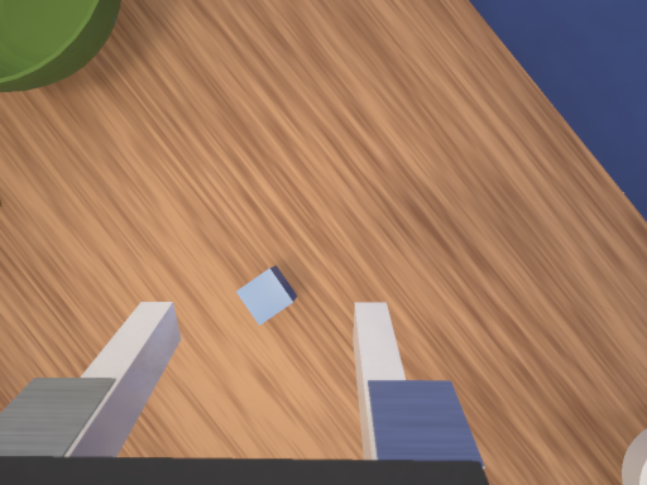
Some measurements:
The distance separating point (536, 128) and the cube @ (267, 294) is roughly 261 mm.
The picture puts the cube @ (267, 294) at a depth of 273 mm.
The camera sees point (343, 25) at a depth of 302 mm.
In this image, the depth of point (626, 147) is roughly 547 mm.
